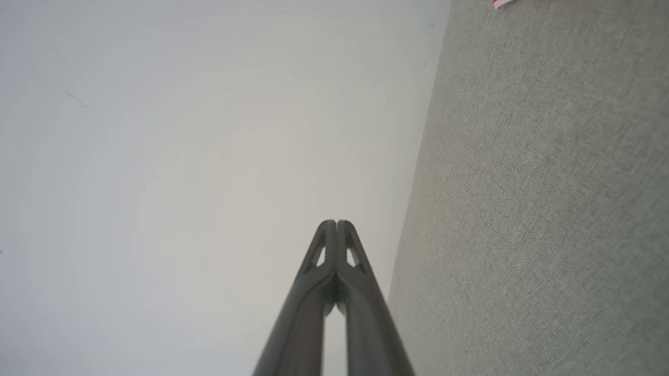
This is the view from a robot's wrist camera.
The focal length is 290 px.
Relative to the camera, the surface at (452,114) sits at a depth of 0.273 metres.
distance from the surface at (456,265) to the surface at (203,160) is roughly 0.483 metres
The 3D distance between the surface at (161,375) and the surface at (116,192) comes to 0.569 metres.
